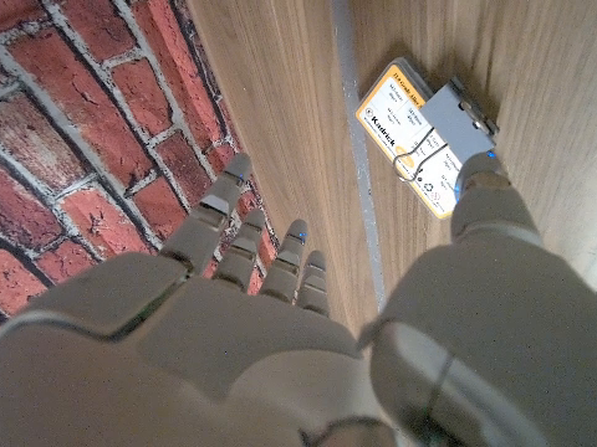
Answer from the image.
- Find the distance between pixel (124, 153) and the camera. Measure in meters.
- ~0.38 m
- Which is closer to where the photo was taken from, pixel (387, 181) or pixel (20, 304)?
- pixel (387, 181)
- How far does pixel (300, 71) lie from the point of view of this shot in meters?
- ~0.31 m
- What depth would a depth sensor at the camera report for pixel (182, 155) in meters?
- ~0.44 m
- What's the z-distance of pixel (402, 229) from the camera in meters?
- ~0.34 m
